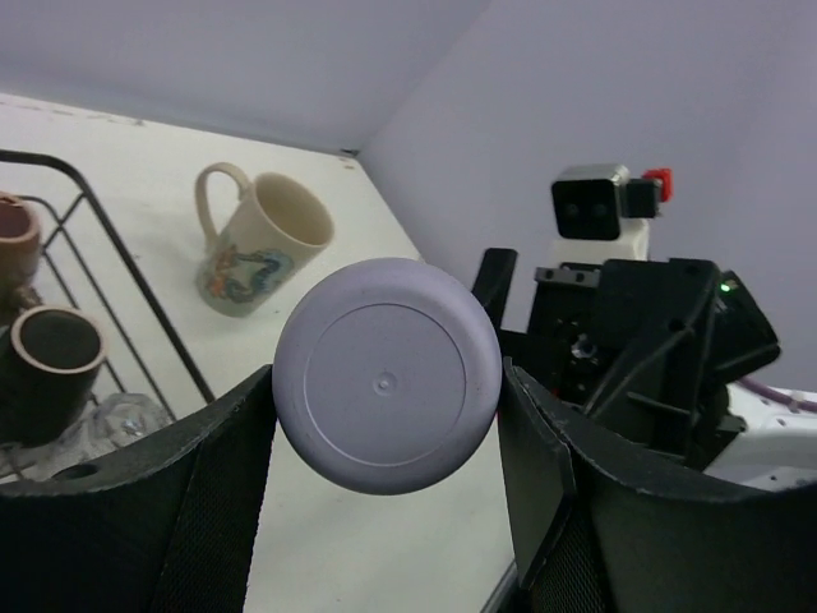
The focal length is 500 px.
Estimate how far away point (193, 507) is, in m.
0.084
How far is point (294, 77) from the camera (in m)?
0.755
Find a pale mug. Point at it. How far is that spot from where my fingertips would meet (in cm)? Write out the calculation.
Where the fingertips would meet: at (388, 393), depth ≈ 14.8 cm
Pale mug: at (243, 262), depth ≈ 47.7 cm
Forward = object depth - fingertip depth = 47.7 - 14.8 = 32.9 cm
Right of the fingertips ≈ -15.8 cm
Down from the fingertips ≈ -7.1 cm
Total distance = √(forward² + right² + down²) = √(32.9² + (-15.8)² + (-7.1)²) = 37.2 cm
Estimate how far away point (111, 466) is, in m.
0.076
